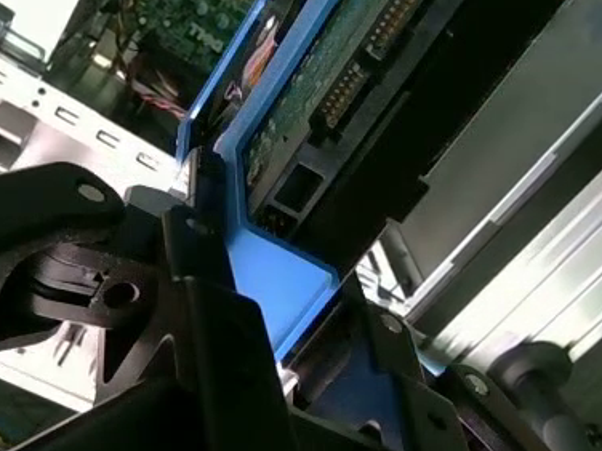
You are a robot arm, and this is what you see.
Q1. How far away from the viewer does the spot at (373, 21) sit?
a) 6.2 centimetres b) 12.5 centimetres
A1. b

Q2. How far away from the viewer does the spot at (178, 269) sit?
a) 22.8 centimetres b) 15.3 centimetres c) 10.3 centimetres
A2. c

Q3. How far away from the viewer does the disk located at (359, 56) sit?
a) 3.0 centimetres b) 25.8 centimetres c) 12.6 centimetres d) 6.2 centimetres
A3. c

